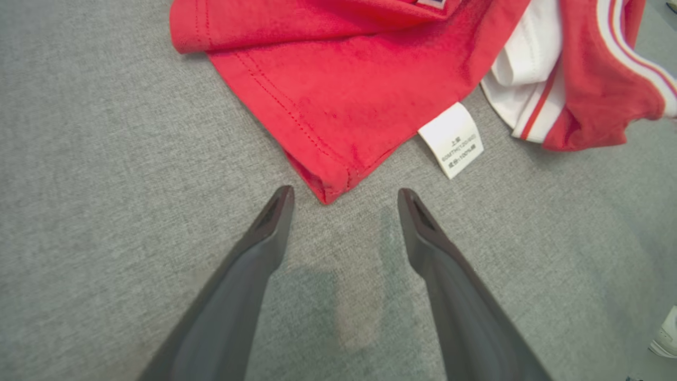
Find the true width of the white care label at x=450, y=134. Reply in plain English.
The true width of the white care label at x=450, y=134 is 1.0 inches.

